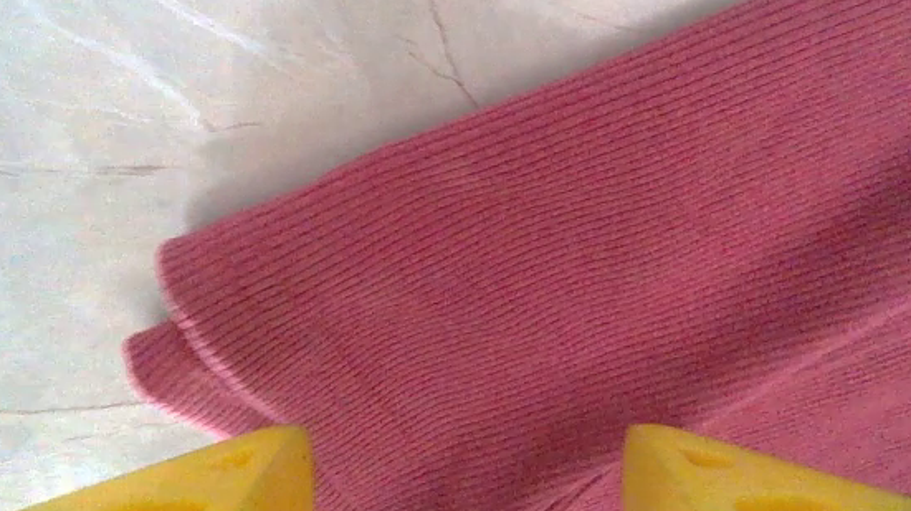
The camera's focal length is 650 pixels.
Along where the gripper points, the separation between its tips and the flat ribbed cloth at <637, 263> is 34 mm.
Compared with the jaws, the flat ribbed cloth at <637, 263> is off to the right.
